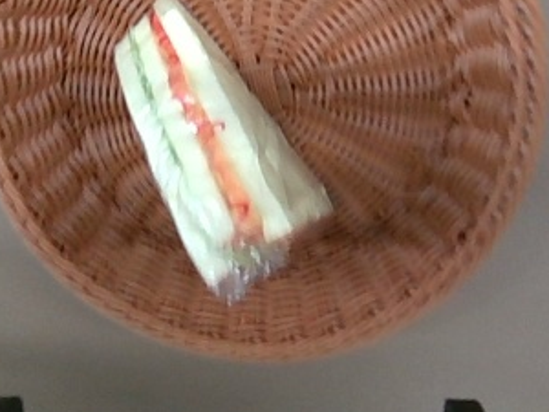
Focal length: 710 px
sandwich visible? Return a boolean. true
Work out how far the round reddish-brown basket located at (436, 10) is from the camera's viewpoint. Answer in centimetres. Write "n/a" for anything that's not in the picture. 37.2
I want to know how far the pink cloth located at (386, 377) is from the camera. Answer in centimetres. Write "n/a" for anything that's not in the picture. n/a
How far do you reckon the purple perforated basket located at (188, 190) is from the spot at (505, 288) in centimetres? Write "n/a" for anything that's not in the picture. n/a
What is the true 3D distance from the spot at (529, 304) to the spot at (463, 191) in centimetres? 11.1
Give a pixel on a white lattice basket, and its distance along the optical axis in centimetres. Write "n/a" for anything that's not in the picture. n/a
